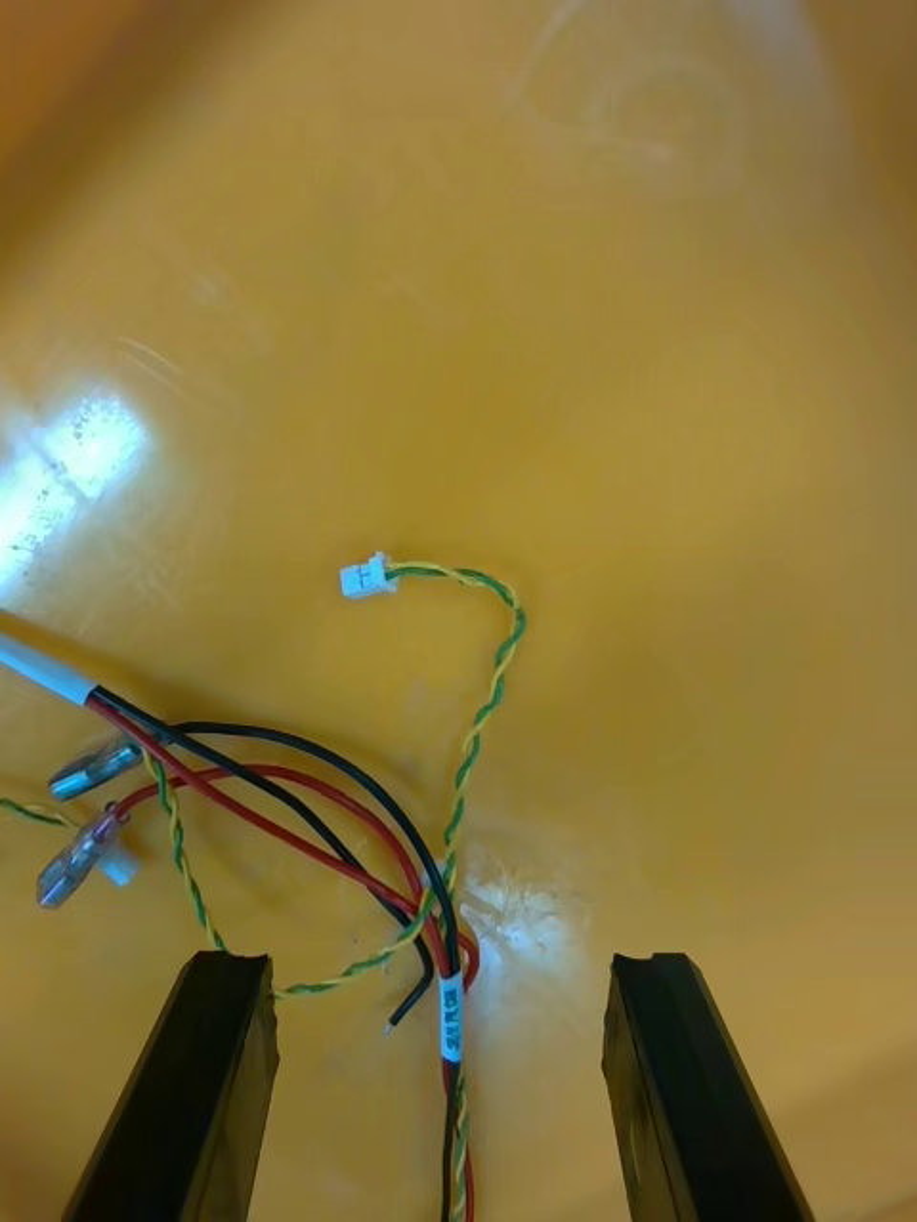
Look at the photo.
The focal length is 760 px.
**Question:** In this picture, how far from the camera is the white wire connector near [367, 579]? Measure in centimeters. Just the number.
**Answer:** 12.4

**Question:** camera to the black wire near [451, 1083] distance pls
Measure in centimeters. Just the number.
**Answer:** 16.1

